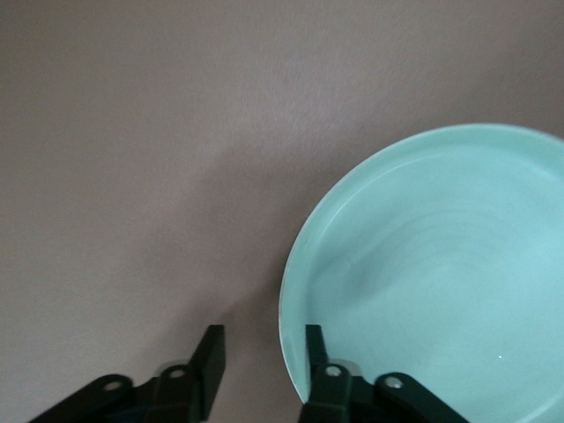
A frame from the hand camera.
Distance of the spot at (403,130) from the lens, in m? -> 0.173 m
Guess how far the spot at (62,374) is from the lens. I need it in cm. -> 20.1 cm
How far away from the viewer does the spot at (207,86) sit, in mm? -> 174 mm
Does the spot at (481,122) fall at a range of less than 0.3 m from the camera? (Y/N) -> Y
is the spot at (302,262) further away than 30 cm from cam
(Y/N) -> N
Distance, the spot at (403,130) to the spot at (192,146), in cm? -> 10.9 cm
